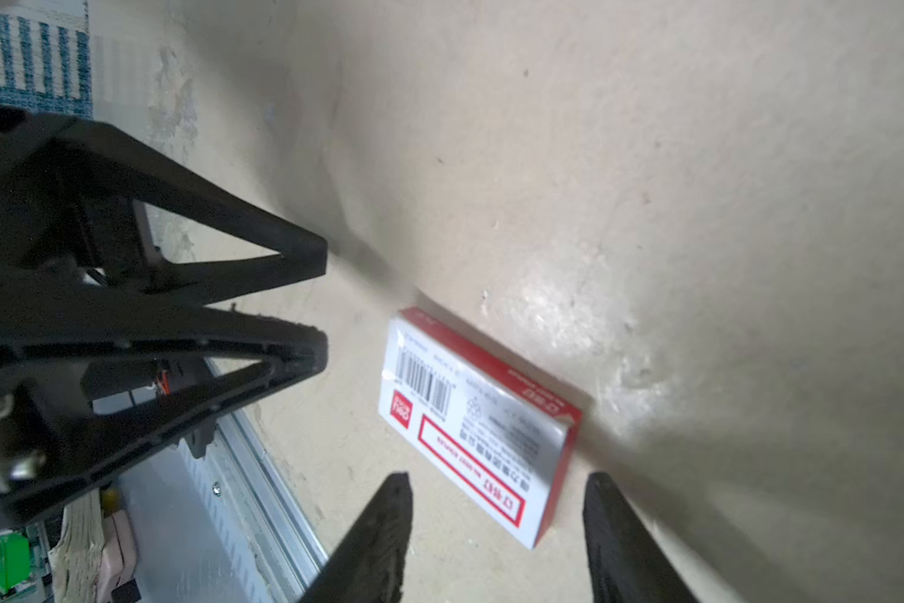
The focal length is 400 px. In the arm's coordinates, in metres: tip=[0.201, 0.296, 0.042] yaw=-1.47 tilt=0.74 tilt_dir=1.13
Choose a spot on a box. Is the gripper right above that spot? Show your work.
Box: pixel (494, 429)
Spot straight below the gripper: (534, 465)
Offset right in the picture ≈ -0.014 m
Offset up in the picture ≈ 0.005 m
Picture right, in the arm's axes = (cos(yaw), sin(yaw)) = (cos(-1.47), sin(-1.47)) = (0.101, -0.995)
Picture up, in the arm's axes = (-sin(yaw), cos(yaw)) = (0.995, 0.101)
Move = offset right × picture right + offset up × picture up = -0.014 × (0.101, -0.995) + 0.005 × (0.995, 0.101) = (0.004, 0.014) m
New position = tip + move = (0.201, 0.296) + (0.004, 0.014) = (0.205, 0.310) m
Distance to move = √(0.004² + 0.014²) = 0.015 m
Lined up (within 0.02 m)? 0.015 < 0.02, so yes
